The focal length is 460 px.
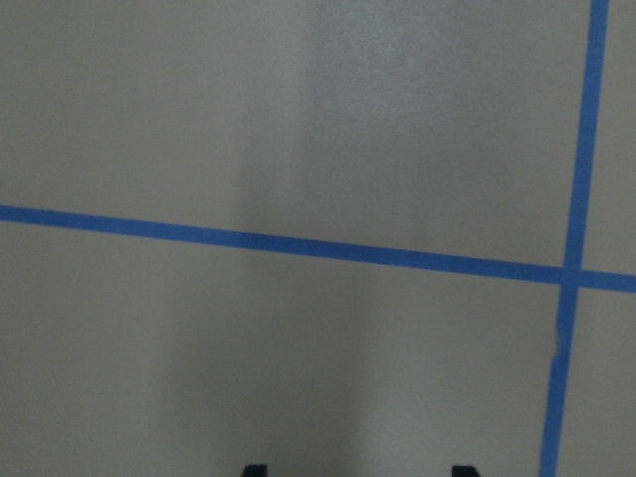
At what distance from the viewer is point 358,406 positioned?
268 millimetres

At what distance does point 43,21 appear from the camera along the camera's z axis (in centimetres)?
28.7

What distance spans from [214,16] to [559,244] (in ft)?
0.805

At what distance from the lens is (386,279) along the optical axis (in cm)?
26.8

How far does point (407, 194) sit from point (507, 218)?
2.29 inches

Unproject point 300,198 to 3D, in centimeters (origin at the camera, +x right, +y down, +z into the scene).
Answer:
(-1.1, -2.3, 27.2)

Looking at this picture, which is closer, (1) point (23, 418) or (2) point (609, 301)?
(2) point (609, 301)

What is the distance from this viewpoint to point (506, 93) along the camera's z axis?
10.50 inches

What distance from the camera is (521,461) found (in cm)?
26.1

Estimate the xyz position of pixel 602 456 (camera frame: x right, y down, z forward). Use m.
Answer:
(0.160, 0.124, 0.258)

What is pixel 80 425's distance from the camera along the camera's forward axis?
0.915ft

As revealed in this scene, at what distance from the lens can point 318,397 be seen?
0.269m

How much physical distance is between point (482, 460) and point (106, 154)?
0.939ft

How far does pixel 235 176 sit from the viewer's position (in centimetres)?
27.5

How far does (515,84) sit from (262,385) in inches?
9.03

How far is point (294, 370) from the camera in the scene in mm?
271

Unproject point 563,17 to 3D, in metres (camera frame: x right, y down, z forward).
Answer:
(0.142, -0.128, 0.266)

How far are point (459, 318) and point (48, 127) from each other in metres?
0.275

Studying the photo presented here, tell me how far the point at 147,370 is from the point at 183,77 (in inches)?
7.04
